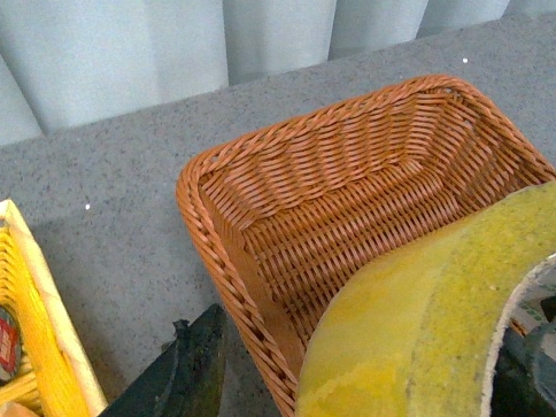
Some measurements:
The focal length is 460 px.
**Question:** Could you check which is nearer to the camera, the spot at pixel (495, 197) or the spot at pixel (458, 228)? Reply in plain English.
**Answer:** The spot at pixel (458, 228), it seems.

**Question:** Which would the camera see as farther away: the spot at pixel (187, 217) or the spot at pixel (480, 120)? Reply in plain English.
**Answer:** The spot at pixel (480, 120) lies farther out.

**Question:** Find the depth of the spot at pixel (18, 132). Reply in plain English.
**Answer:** 14.9 in or so.

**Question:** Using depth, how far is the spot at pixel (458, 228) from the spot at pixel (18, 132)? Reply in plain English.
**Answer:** Close to 15.1 in.

